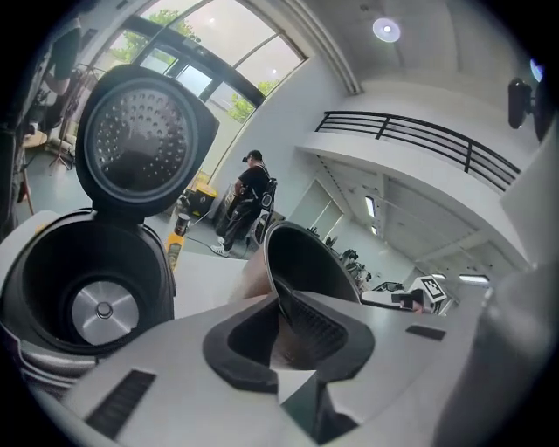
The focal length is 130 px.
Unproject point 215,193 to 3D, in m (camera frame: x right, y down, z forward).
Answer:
(-1.210, -0.593, 2.187)

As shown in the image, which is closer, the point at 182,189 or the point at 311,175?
the point at 182,189

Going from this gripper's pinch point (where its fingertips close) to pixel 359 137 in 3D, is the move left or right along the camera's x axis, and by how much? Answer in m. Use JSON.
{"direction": "right", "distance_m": 1.302}

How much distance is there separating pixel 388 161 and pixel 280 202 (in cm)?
257.7

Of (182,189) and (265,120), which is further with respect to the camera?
(265,120)

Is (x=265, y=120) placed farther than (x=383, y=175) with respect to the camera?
Yes

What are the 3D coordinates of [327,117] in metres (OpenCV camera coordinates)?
(1.137, -2.723, 2.634)

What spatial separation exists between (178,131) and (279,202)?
335.9cm

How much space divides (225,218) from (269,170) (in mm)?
1507

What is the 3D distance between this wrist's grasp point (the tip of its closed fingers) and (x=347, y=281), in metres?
0.202

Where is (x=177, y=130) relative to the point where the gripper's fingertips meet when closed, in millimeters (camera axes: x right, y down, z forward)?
(-191, -221, 53)

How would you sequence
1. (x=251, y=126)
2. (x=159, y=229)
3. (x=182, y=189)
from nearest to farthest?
(x=182, y=189) → (x=159, y=229) → (x=251, y=126)

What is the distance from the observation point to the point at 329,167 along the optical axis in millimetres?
3333

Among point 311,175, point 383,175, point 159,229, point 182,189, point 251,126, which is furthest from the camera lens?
point 311,175

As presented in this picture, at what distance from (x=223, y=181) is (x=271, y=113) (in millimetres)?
1687

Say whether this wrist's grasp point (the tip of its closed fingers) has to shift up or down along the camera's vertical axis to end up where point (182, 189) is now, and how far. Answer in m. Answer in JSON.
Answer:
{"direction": "up", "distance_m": 0.128}

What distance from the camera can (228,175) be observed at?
7.994 ft

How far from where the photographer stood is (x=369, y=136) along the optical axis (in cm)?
190.1

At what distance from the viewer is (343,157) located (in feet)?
6.612

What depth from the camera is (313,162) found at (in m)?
3.311

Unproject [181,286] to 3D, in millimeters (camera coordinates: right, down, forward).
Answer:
(-324, 195, 338)

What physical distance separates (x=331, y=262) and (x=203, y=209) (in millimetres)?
2477

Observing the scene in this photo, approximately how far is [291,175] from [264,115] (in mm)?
1524

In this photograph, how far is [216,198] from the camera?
2.387 meters

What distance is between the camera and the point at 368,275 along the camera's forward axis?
4.354 m

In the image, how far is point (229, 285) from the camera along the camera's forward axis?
480 millimetres

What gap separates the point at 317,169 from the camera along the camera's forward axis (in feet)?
11.541
